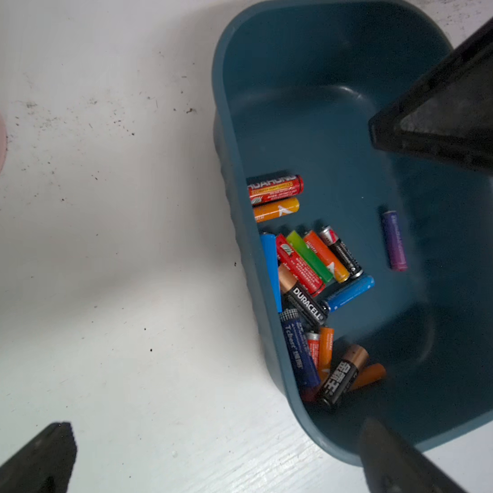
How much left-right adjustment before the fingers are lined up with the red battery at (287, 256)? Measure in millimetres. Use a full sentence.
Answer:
Laterally, the red battery at (287, 256) lies away from the gripper tips by 48 millimetres right.
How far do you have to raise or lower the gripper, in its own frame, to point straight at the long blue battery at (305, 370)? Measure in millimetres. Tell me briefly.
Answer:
The gripper should go 65 millimetres down.
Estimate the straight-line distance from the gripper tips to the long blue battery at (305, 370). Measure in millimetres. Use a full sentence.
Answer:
The separation between the fingertips and the long blue battery at (305, 370) measures 126 millimetres.
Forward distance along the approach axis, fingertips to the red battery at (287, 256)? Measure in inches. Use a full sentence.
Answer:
Only counting the approach direction, the red battery at (287, 256) is forward of the fingertip plane by 5.1 inches.
